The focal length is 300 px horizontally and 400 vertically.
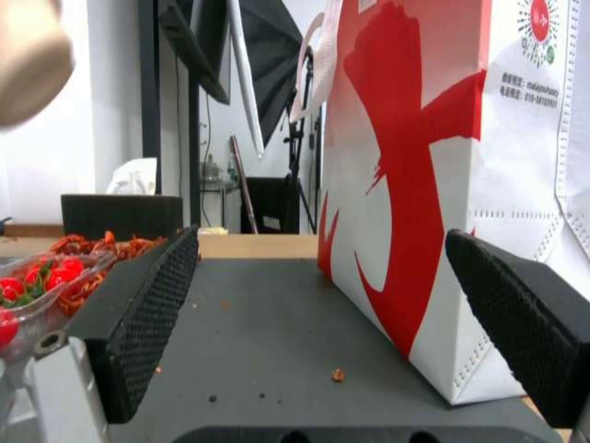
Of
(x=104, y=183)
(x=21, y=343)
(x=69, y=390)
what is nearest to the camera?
(x=69, y=390)

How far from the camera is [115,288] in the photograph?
8.3 centimetres

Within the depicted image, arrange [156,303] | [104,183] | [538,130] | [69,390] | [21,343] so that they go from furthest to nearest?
[104,183], [21,343], [538,130], [156,303], [69,390]

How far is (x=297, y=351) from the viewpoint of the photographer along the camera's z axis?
26.6cm

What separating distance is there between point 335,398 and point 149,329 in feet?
0.521

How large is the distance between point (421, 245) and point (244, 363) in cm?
15.7

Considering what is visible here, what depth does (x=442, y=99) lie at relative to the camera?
0.606 feet

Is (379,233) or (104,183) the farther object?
(104,183)

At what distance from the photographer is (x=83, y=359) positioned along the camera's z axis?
6.6 centimetres

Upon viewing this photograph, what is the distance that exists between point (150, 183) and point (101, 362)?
714 millimetres

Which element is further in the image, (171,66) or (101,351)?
(171,66)

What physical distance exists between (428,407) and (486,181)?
0.387 feet

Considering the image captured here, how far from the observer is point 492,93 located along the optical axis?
0.550 ft

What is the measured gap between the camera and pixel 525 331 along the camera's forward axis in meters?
0.081

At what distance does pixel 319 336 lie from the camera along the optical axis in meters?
0.289

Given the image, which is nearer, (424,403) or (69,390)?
(69,390)

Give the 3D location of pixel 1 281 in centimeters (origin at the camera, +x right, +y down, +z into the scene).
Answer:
(-30.1, 4.4, 30.1)

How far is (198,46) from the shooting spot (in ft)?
3.110

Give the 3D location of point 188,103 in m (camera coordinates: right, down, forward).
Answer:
(-0.460, -0.383, 1.270)

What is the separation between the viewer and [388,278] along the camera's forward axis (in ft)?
0.844

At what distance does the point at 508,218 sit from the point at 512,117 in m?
0.045

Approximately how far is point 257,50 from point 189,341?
1194mm

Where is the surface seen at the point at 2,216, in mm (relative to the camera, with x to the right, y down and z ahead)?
(-710, -13, 713)
